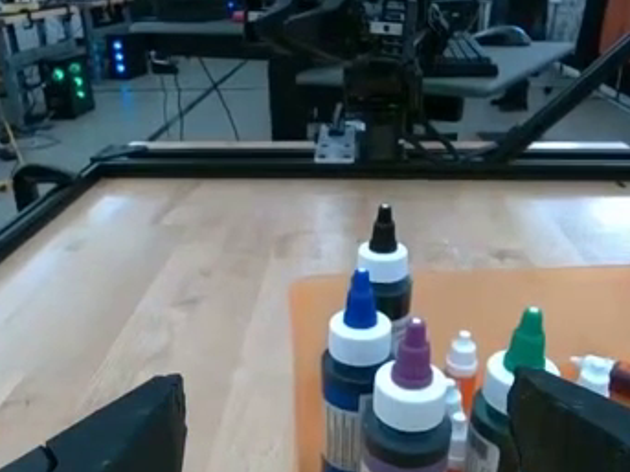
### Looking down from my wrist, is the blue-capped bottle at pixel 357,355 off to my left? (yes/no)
no

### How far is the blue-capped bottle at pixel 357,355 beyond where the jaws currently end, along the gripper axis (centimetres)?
13.2

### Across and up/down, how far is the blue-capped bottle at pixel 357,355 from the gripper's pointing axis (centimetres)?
right by 2.0, down by 6.1

